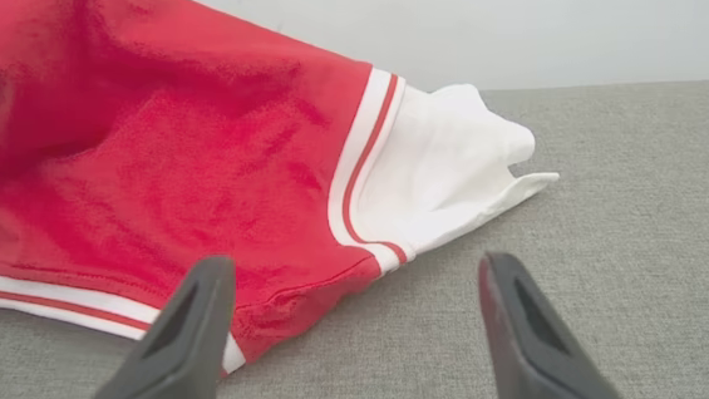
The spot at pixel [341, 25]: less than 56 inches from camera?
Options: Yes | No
Yes
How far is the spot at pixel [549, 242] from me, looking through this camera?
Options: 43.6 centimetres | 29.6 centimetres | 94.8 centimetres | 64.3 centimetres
29.6 centimetres
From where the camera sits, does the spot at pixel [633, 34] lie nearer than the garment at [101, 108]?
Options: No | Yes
No
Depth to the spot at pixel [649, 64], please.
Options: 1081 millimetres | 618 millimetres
618 millimetres
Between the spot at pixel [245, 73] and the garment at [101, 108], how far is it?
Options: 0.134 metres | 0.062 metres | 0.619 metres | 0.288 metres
0.062 metres
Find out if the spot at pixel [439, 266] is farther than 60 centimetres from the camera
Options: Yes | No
No
